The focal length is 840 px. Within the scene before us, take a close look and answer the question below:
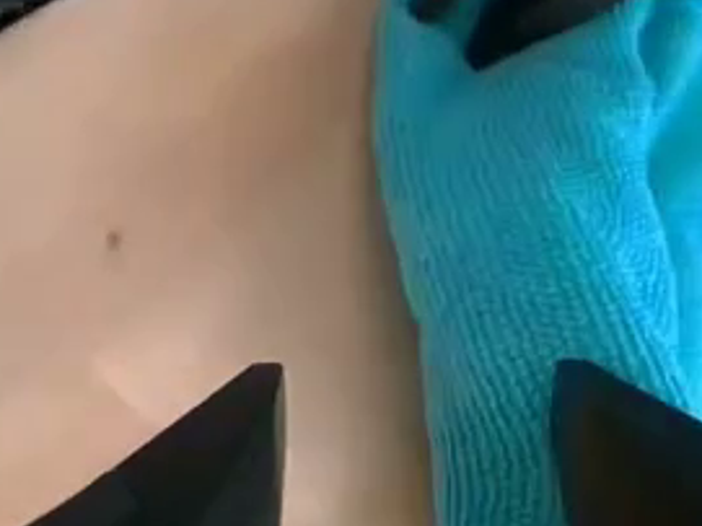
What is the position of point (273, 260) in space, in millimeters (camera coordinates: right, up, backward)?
(-13, 0, -139)

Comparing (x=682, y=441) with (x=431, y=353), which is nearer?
(x=682, y=441)

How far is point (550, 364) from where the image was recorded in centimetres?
12.6

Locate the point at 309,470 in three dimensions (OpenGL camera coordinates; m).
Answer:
(-0.006, -0.031, -0.126)

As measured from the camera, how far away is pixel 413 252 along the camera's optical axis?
0.15 metres

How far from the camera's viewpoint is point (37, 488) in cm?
11.0

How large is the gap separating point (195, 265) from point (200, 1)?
5.5 cm

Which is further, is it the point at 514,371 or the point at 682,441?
the point at 514,371

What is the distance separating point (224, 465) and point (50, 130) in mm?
78

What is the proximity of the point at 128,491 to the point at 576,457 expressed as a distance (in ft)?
0.17

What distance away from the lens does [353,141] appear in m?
0.16

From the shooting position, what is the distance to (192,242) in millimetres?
134

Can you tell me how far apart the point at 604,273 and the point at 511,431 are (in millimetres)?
29

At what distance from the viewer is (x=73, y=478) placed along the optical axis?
0.368 feet

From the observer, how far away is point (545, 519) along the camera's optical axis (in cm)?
11.7

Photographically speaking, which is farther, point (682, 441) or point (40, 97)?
point (40, 97)

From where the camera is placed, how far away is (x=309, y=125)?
0.15 m

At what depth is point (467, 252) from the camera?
140mm

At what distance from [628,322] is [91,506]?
0.09 m

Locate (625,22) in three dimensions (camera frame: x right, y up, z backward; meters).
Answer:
(0.054, 0.048, -0.166)

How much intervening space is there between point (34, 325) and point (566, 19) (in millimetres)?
114

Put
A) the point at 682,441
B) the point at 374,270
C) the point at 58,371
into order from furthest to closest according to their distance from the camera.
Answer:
the point at 374,270 → the point at 58,371 → the point at 682,441

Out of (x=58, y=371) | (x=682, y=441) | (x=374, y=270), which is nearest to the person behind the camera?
(x=682, y=441)
